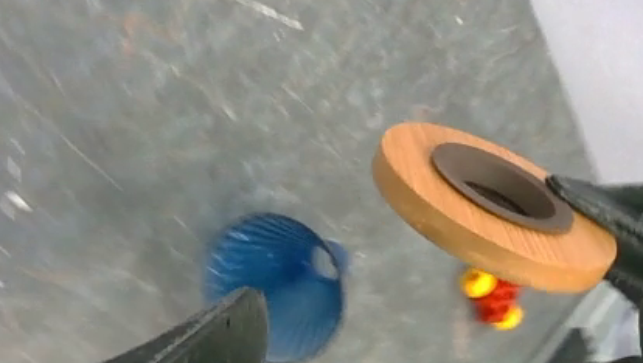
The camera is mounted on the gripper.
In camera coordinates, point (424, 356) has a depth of 55 centimeters.
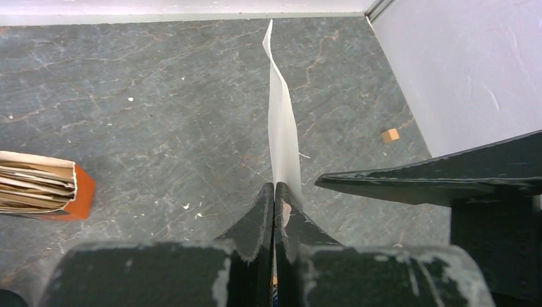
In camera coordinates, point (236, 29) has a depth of 61 centimeters.
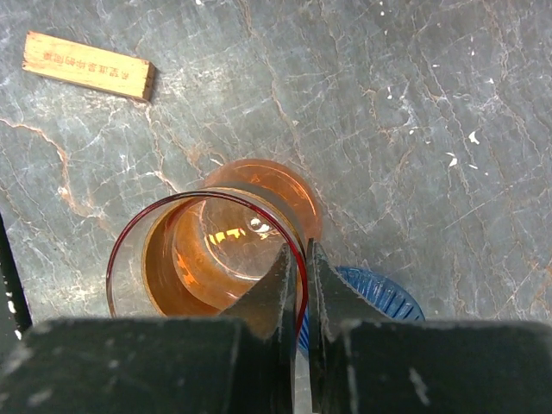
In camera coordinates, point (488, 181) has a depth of 29 centimeters.
